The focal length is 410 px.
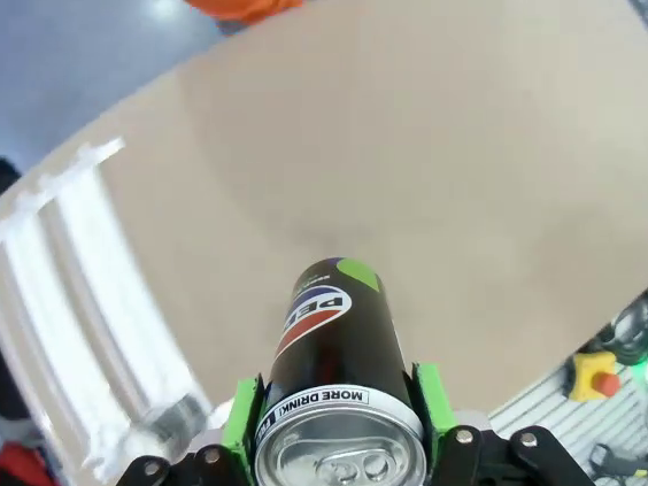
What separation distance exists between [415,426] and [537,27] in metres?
0.642

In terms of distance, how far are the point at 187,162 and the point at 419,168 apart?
0.287 meters

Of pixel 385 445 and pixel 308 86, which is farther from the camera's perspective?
pixel 308 86

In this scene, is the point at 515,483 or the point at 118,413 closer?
the point at 515,483

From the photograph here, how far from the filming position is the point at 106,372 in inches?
18.33

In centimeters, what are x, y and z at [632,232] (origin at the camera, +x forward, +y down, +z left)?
(49.1, -2.5, -44.9)

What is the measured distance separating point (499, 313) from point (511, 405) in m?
0.238

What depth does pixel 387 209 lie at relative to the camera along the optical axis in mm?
491

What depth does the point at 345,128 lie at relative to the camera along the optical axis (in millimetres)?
501

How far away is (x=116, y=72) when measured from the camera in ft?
4.567

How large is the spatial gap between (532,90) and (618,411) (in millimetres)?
596

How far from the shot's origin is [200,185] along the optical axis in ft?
1.612

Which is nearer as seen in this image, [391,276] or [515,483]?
[515,483]

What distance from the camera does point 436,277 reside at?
484 mm

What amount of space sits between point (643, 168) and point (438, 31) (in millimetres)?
375

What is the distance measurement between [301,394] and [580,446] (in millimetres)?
749

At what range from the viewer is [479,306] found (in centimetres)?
48.1

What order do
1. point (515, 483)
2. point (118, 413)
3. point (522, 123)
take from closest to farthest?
point (515, 483), point (118, 413), point (522, 123)

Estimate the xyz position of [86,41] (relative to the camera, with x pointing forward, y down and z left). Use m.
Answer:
(1.405, -0.860, 0.985)

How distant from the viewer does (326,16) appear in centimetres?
51.7

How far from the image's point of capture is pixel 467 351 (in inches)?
18.70

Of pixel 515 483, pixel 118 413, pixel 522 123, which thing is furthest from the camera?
pixel 522 123

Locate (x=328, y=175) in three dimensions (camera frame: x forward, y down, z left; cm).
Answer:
(49.4, -8.2, -0.5)
